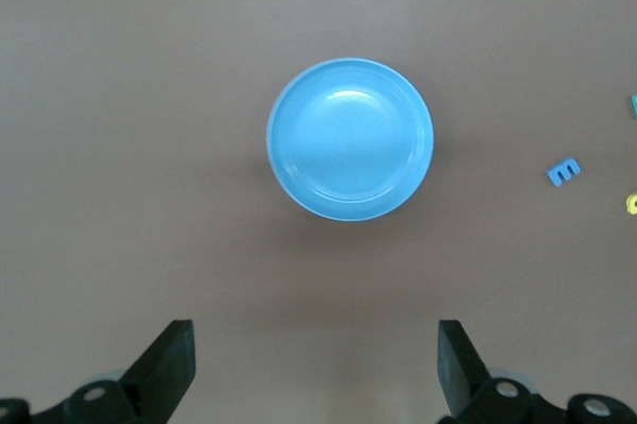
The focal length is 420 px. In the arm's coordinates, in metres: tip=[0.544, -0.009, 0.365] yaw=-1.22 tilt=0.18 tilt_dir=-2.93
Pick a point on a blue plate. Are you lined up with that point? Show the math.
Blue plate: at (351, 130)
Spot straight below the gripper: (341, 146)
Error right in the image ≈ 0.012 m
Error up in the image ≈ 0.019 m
Image right, in the arm's axes = (cos(yaw), sin(yaw)) = (cos(-1.22), sin(-1.22)) = (0.344, -0.939)
Image up, in the arm's axes = (-sin(yaw), cos(yaw)) = (0.939, 0.344)
Move = error right × image right + error up × image up = 0.012 × (0.344, -0.939) + 0.019 × (0.939, 0.344) = (0.022, -0.005) m
Target = tip + move = (0.544, -0.009) + (0.022, -0.005) = (0.566, -0.014) m
Length of the move = √(0.022² + (-0.005)²) = 0.023 m
Lined up (within 0.02 m)? 0.023 ≥ 0.02, so no
